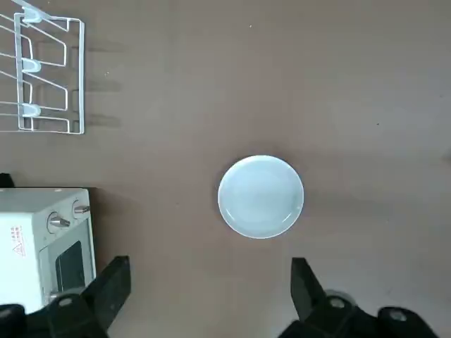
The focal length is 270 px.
the large dish at (260, 197) left or right of hand: Right
